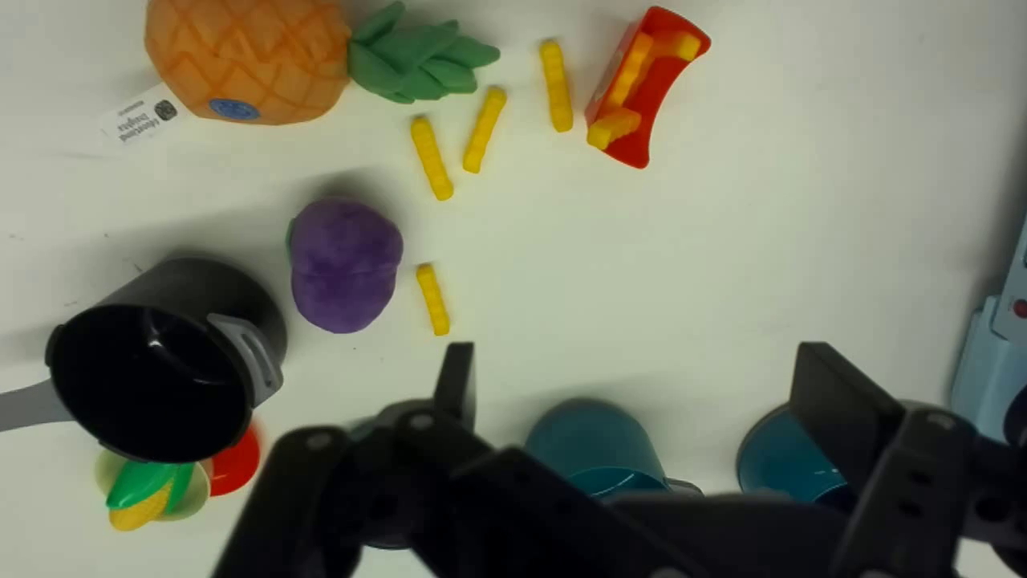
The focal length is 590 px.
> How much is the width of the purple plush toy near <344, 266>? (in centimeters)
Around 6.4 centimeters across.
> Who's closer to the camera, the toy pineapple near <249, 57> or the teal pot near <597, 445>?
I'd say the toy pineapple.
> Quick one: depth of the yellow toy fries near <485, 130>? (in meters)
Roughly 0.368 meters from the viewpoint.
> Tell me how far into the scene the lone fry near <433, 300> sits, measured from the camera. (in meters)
Roughly 0.421 meters from the viewpoint.
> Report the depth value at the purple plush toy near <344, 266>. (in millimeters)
That's 352 millimeters.
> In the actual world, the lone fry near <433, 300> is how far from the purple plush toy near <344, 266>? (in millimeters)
Around 85 millimeters, point to point.
